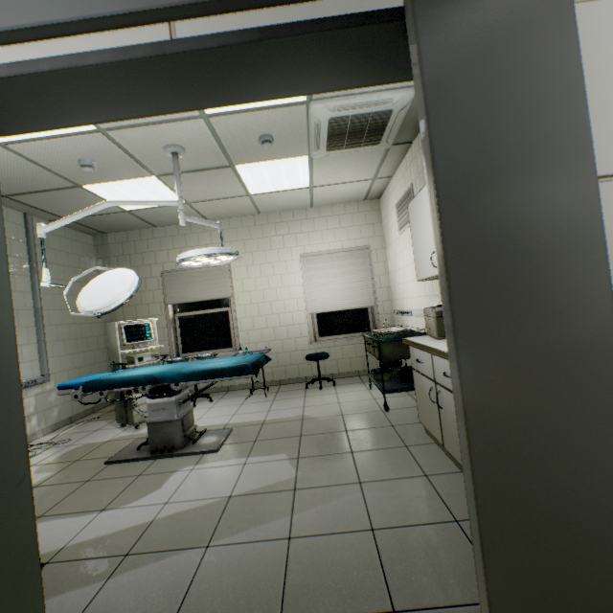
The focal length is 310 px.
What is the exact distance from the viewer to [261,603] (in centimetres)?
144

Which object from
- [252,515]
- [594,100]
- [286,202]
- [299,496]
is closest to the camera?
[594,100]

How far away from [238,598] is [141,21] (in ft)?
7.40

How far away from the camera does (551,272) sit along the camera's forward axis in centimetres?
76

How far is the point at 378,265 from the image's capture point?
583 centimetres

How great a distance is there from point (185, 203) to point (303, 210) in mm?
2117

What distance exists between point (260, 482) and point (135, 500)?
1000 mm

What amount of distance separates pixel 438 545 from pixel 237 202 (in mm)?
4994

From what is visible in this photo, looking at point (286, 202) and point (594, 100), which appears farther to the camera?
point (286, 202)

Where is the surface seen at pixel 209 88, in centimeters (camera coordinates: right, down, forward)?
(-31, -70, 99)

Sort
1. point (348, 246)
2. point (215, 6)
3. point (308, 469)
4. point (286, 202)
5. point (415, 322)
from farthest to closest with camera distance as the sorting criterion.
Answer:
point (348, 246), point (286, 202), point (415, 322), point (308, 469), point (215, 6)

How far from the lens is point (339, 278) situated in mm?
5809

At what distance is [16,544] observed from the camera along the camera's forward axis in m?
1.01

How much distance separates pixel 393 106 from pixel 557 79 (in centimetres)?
262

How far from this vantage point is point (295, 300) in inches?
231

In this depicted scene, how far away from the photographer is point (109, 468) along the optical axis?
3096 millimetres

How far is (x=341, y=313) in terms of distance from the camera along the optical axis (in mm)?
5969

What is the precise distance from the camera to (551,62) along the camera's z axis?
770mm

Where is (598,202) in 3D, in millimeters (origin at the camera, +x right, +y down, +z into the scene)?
(726, -259, 763)

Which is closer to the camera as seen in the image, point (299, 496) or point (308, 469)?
point (299, 496)

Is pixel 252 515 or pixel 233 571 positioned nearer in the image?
pixel 233 571

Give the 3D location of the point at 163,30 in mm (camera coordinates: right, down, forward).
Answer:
(-409, -790, 876)

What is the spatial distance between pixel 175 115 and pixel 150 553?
135 inches
